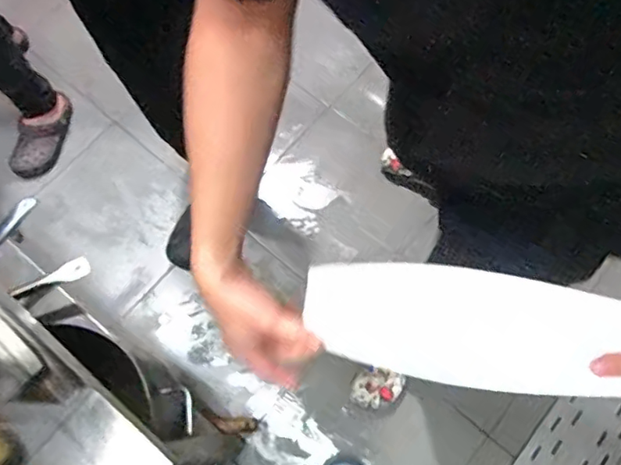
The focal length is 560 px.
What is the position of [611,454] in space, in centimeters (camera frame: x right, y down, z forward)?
(62.0, 45.8, 113.4)

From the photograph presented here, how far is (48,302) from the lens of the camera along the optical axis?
109.3 cm

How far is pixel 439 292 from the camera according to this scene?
20.81 inches

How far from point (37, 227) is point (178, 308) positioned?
1.221 feet

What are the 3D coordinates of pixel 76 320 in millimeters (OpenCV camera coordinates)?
(-437, 165, 1069)

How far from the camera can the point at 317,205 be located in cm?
134.9

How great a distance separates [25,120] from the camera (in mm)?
1281

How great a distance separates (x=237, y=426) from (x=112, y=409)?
41.9 centimetres

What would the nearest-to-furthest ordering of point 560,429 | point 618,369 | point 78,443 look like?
point 618,369 → point 78,443 → point 560,429

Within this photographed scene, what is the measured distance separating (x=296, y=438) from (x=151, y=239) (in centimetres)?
55.2

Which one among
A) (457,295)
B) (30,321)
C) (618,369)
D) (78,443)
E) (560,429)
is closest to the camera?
(618,369)

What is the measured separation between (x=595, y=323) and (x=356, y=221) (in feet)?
2.918

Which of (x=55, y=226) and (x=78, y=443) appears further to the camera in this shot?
(x=55, y=226)

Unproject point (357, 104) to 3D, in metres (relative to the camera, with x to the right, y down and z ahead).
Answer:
(0.116, -0.316, 1.385)

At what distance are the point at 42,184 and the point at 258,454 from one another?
2.591 feet

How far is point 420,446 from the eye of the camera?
3.831ft

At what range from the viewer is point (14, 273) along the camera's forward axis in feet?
3.949

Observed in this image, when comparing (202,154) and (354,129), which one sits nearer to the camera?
(202,154)

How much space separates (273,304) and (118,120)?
1021 millimetres

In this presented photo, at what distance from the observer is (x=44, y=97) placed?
4.397 ft

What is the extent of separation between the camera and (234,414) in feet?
3.876

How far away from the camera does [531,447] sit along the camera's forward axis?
114.0cm

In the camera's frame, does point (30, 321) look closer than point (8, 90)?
Yes
